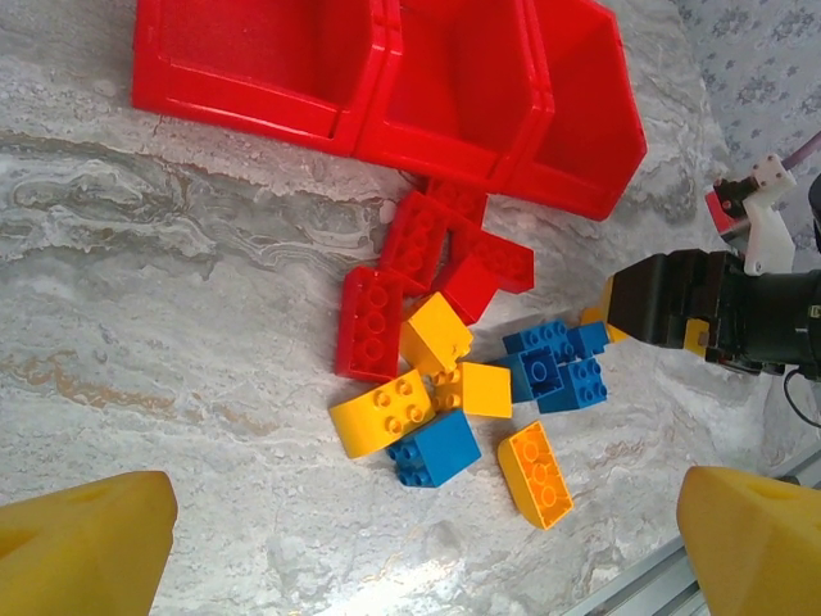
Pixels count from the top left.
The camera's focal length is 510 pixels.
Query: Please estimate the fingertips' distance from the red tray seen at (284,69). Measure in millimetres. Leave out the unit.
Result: 316
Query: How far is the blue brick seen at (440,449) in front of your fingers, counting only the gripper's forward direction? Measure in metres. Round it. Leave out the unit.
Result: 0.16
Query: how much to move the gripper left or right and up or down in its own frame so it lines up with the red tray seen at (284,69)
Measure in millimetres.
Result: 92 to the left; 72 up
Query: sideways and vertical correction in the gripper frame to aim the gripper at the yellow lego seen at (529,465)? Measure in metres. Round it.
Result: 0.07 to the right; 0.17 down
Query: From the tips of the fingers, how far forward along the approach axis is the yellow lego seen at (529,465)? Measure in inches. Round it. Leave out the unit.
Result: 7
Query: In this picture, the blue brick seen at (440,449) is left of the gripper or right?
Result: right
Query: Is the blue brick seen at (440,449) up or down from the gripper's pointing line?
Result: down
